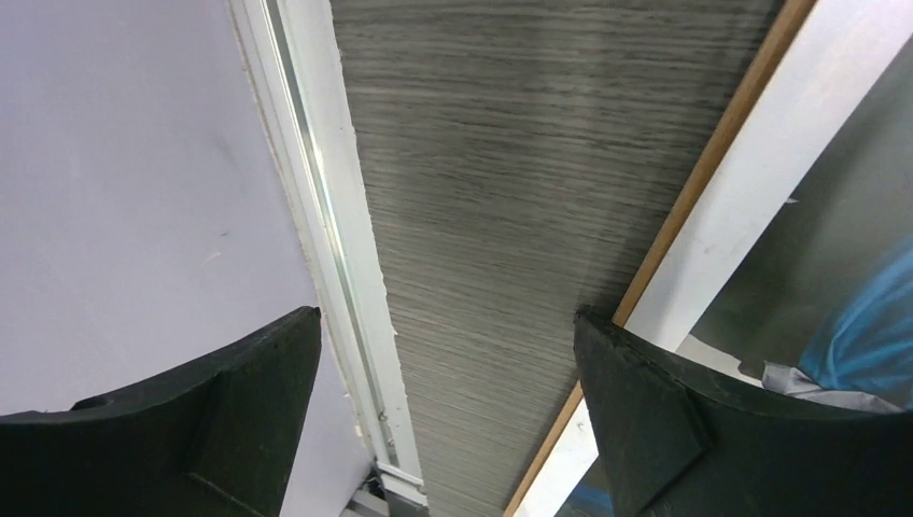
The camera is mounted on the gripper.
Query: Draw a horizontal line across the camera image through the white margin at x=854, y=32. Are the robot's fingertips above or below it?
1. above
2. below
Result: 2
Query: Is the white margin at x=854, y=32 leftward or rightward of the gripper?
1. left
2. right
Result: 2
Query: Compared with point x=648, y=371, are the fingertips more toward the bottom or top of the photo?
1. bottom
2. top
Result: 2
